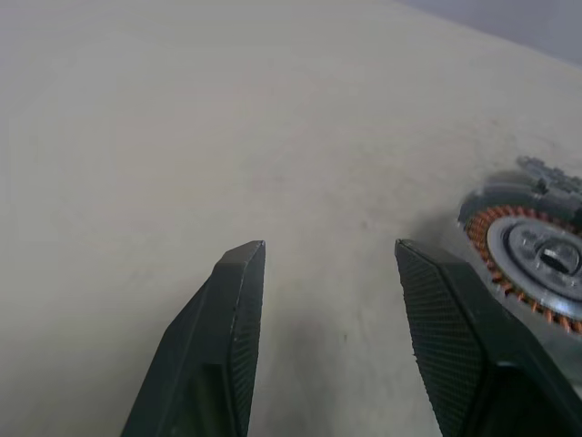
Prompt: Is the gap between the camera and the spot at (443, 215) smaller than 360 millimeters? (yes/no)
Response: Yes

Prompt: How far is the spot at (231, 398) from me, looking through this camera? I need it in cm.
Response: 6.2 centimeters

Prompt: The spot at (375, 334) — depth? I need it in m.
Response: 0.120 meters

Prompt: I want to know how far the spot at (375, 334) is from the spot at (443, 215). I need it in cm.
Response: 8.0 centimeters

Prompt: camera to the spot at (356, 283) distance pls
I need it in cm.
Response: 13.7 centimeters

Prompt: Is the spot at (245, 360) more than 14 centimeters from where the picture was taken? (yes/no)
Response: No

